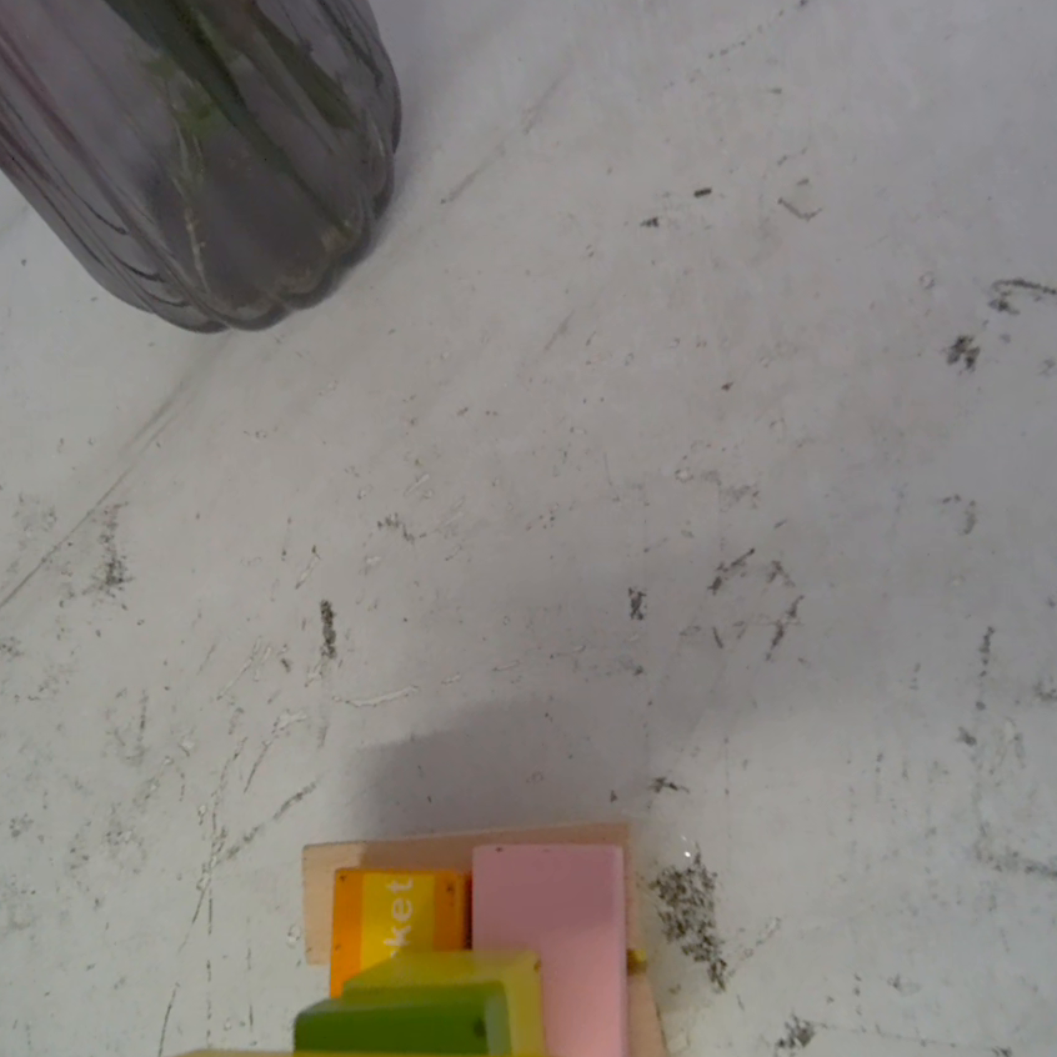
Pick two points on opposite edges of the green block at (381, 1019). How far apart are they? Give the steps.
True span ≈ 3.2 cm
Edges: (296, 1019), (507, 1019)
Apparent span = 507 - 296 = 211 px
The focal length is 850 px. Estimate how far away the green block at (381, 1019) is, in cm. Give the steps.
Distance from the camera = focal length * true span / apparent span = 850 * 3.2 / 211 = 12.9 cm
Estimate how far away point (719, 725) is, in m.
0.204
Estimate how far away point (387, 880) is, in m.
0.174
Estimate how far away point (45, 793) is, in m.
0.246
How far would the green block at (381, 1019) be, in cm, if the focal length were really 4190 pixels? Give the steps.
Distance from the camera = focal length * true span / apparent span = 4190 * 3.2 / 211 = 63.5 cm
